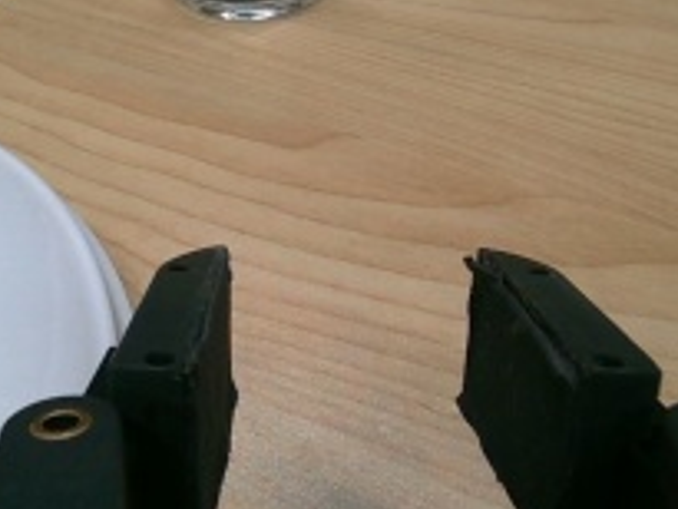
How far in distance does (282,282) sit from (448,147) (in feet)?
0.214

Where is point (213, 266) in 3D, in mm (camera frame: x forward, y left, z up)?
(95, 17, -2)

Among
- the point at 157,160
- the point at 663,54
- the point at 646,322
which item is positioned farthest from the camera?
the point at 663,54

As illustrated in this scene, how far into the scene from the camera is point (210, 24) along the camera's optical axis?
0.241 metres

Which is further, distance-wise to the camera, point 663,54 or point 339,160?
point 663,54

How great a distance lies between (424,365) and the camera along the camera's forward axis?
5.74 inches

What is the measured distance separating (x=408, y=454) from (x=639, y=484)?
0.065m

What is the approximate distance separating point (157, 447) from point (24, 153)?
0.144m

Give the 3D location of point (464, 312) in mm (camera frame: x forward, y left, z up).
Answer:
(156, -27, -13)

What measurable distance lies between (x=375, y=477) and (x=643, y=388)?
0.224 ft

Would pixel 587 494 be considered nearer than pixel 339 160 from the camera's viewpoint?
Yes

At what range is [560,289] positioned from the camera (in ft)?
0.285

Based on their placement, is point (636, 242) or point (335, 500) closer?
point (335, 500)

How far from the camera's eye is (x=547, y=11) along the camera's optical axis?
9.85 inches

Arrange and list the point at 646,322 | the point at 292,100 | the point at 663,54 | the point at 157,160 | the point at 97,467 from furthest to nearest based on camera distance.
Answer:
the point at 663,54 → the point at 292,100 → the point at 157,160 → the point at 646,322 → the point at 97,467

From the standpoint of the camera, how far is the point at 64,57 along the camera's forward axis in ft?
0.738

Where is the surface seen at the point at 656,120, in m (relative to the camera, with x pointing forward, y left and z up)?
(0.208, -0.088, 0.037)

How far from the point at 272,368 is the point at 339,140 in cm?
7.7

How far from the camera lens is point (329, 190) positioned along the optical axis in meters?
0.183

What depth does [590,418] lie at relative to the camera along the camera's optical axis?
71 millimetres

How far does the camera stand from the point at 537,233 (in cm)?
17.4

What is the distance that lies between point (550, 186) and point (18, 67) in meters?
0.162

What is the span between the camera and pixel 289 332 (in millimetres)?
151
